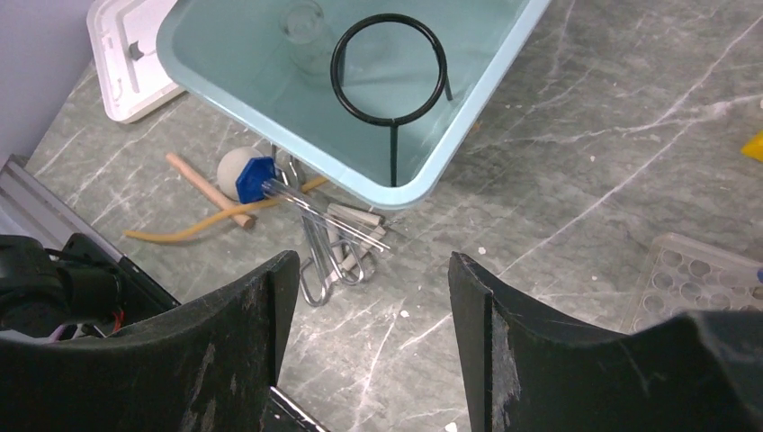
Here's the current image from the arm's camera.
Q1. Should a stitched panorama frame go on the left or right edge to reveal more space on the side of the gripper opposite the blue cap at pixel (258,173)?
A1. right

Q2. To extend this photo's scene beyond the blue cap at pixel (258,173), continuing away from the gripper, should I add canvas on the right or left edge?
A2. left

